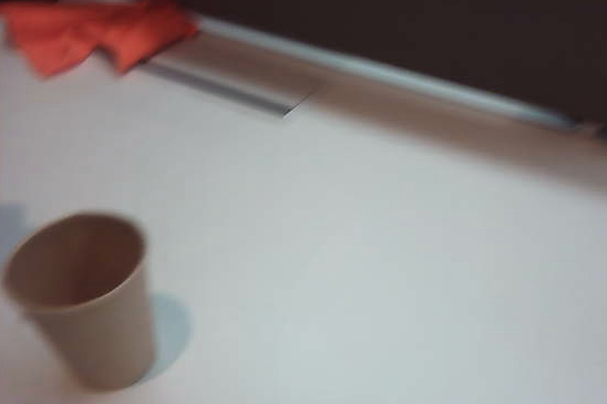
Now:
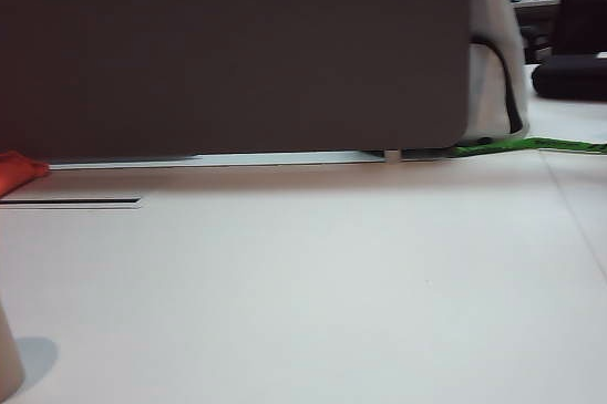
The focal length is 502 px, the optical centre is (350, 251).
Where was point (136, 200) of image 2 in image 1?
[290, 110]
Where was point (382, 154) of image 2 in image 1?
[577, 123]
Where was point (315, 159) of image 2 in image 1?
[491, 104]
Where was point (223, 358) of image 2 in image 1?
[360, 401]
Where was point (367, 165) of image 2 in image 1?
[549, 134]
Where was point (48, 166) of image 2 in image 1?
[198, 25]
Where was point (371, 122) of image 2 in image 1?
[582, 87]
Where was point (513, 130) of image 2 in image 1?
out of view
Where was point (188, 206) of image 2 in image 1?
[341, 138]
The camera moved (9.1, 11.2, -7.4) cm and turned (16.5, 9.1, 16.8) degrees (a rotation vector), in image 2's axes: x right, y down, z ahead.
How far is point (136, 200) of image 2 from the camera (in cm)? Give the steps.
Match in image 1: (290, 110)
Lens distortion: small
Without the rotation = (290, 110) rotated by (-16.5, -9.1, -16.8) degrees = (193, 289)
Parallax in y = 289 − 200 = 89 px
Pixels from centre = 289 − 251 = 38 px
Depth = (focal length × move down − pixels from centre × move ahead) ÷ parallax = (502 × 11.2 − 38 × (-7.4)) ÷ 89 = (5622.4 − (-281.2)) ÷ 89 = 5903.6 ÷ 89 = 66.3 cm
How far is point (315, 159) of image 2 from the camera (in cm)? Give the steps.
Match in image 1: (491, 104)
Lens distortion: small
Without the rotation = (491, 104) rotated by (-16.5, -9.1, -16.8) degrees = (380, 232)
Parallax in y = 232 − 159 = 73 px
Pixels from centre = 232 − 251 = -19 px
Depth = (focal length × move down − pixels from centre × move ahead) ÷ parallax = (502 × 11.2 − (-19) × (-7.4)) ÷ 73 = (5622.4 − 140.6) ÷ 73 = 5481.8 ÷ 73 = 75.1 cm
